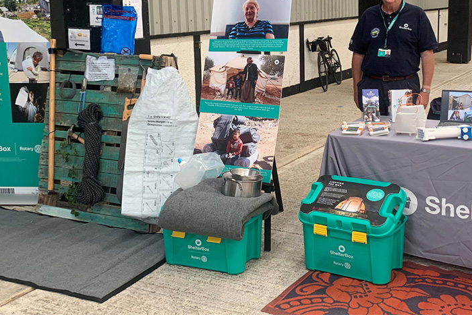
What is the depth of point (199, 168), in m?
3.428
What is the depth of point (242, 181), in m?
3.162
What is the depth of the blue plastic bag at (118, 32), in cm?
395.3
